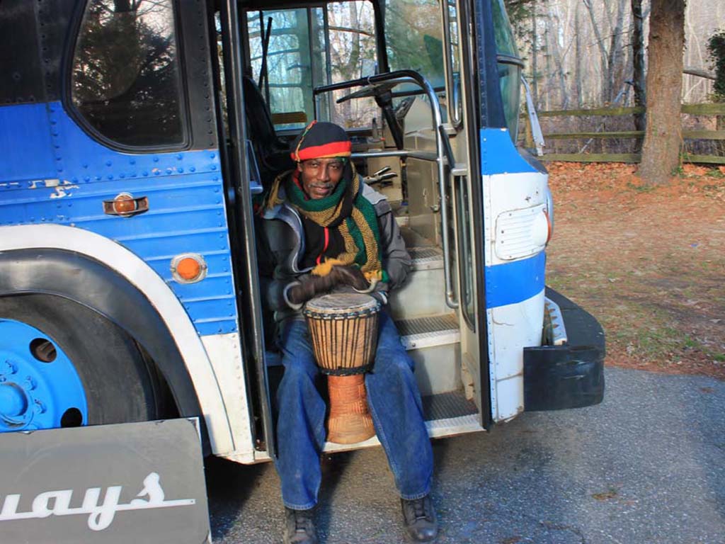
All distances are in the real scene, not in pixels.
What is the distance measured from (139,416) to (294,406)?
0.58m

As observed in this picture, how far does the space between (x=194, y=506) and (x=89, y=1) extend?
1812 mm

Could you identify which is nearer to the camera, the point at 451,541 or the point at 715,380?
the point at 451,541

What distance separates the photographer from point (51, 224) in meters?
2.45

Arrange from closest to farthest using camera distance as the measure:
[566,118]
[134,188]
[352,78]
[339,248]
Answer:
[134,188]
[339,248]
[352,78]
[566,118]

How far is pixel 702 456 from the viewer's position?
3.32 m

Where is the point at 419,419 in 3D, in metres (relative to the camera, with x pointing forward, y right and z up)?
(2.79, 0.23, -0.59)

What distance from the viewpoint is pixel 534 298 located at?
2.99 meters

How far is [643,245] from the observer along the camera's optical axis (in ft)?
26.0

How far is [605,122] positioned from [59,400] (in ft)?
45.9

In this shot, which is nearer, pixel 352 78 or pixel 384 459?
pixel 384 459

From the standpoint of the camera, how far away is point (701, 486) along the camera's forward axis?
3.04m

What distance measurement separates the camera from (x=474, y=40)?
265cm

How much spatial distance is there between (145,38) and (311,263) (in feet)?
3.93

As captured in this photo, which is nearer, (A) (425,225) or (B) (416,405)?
(B) (416,405)

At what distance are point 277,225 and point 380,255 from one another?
49 centimetres

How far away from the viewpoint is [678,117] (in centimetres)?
1072

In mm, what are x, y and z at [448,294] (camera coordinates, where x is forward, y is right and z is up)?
(3117, 381, -99)

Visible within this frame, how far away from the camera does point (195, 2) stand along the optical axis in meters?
2.40

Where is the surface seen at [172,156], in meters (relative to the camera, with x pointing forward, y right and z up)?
(2.46, -0.67, 0.41)

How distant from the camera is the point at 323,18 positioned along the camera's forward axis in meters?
4.88

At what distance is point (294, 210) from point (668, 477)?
2.04m

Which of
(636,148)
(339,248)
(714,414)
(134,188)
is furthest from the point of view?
(636,148)
